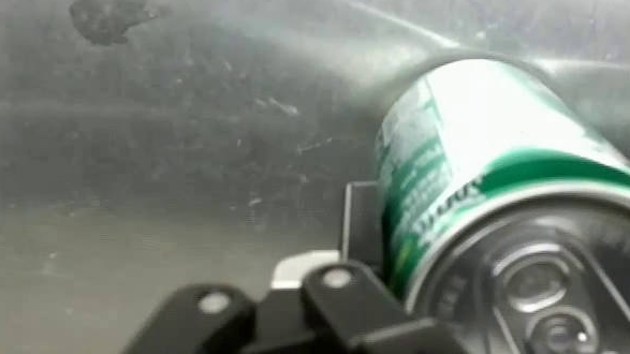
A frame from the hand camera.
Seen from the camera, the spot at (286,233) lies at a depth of 23.5 cm.
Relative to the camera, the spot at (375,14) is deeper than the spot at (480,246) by 8.0 cm.
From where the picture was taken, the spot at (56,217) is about 23.4 cm away.
